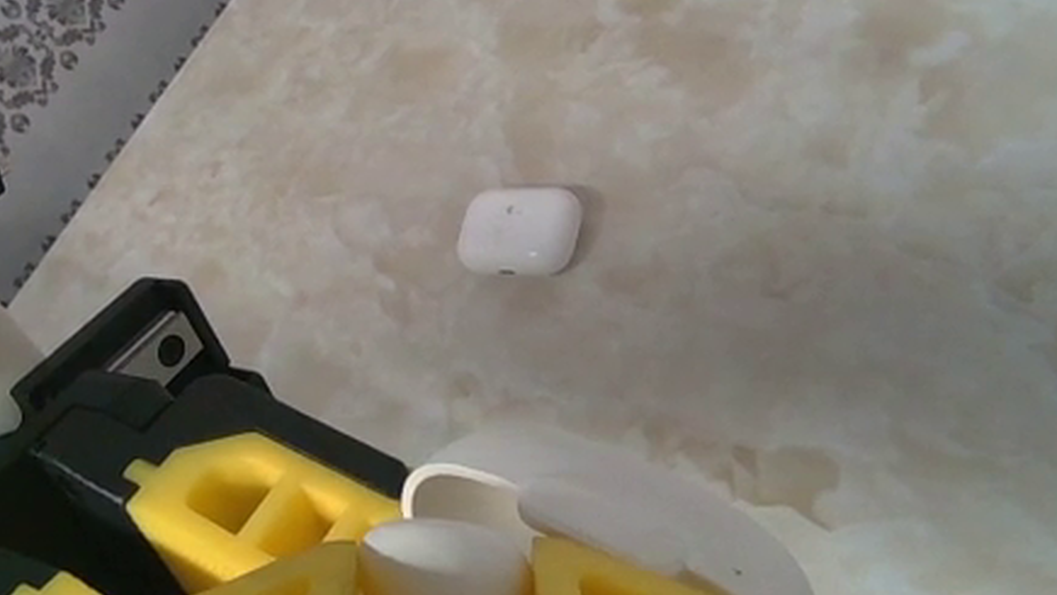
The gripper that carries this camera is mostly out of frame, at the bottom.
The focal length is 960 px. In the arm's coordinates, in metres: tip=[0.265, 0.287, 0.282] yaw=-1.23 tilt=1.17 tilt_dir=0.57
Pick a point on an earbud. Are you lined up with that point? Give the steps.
Earbud: pixel (450, 586)
Spot straight below the gripper: (449, 592)
Offset right in the picture ≈ 0.006 m
Offset up in the picture ≈ -0.003 m
Picture right, in the arm's axes = (cos(yaw), sin(yaw)) = (cos(-1.23), sin(-1.23)) = (0.334, -0.942)
Picture up, in the arm's axes = (-sin(yaw), cos(yaw)) = (0.942, 0.334)
Move = offset right · picture right + offset up · picture up = 0.006 · (0.334, -0.942) + (-0.003) · (0.942, 0.334) = (-0.001, -0.007) m
New position = tip + move = (0.265, 0.287) + (-0.001, -0.007) = (0.264, 0.280) m
Distance to move = √((-0.001)² + (-0.007)²) = 0.007 m
Lined up (within 0.02 m)? 0.007 < 0.02, so yes
